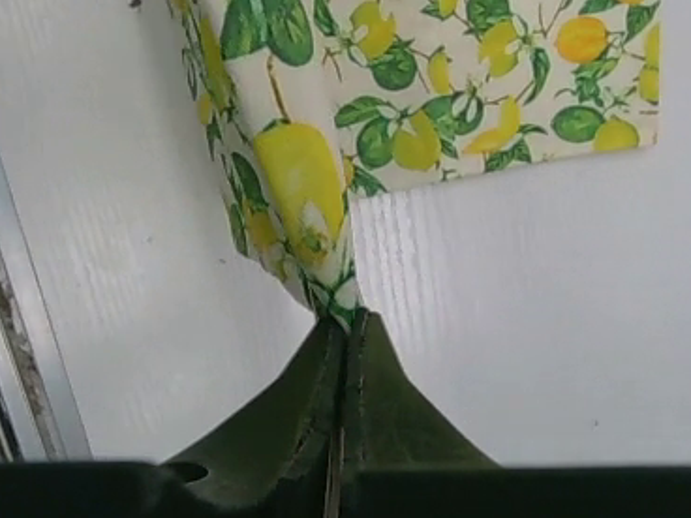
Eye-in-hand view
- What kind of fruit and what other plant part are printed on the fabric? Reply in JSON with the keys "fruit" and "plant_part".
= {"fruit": "lemons", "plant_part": "leaves"}
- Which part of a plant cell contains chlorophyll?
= The chloroplast
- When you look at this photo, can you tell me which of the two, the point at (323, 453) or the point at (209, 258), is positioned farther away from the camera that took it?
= point at (209, 258)
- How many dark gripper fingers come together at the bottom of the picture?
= There are two dark gripper fingers.
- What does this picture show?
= A dark gripper is pinching part of a fruit-patterned cloth above a pale, smooth surface.
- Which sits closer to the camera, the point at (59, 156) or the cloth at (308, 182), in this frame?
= cloth at (308, 182)
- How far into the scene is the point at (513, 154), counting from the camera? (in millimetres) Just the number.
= 331
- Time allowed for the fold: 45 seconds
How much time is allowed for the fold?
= The fold is allowed 45 seconds.
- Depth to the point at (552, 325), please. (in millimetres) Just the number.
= 356
